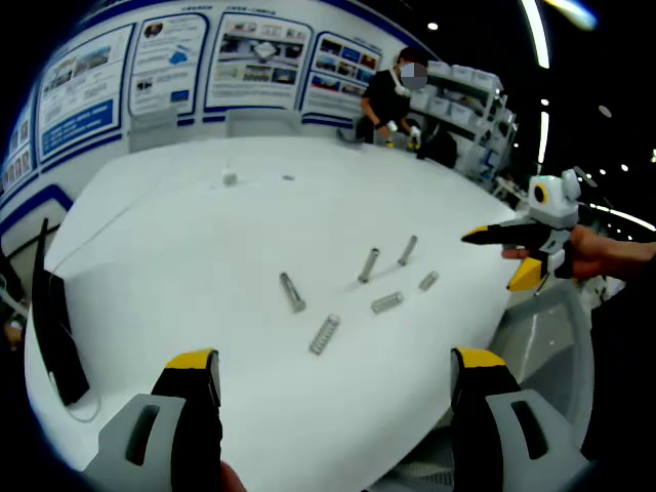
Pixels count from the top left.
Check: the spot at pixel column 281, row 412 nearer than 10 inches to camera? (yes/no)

yes

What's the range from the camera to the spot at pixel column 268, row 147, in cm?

81.8 centimetres

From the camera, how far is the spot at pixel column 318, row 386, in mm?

190 millimetres

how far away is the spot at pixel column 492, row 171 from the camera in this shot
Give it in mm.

2807 millimetres

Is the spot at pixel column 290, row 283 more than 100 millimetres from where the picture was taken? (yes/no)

yes

